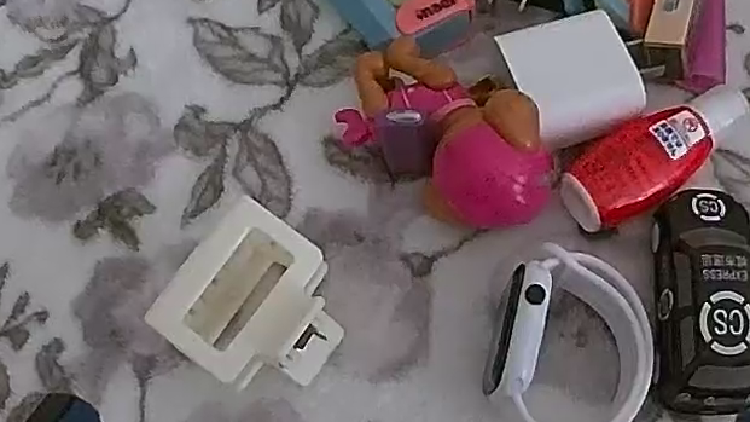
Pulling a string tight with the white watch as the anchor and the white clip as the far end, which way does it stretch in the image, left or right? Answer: left
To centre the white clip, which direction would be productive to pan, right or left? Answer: left
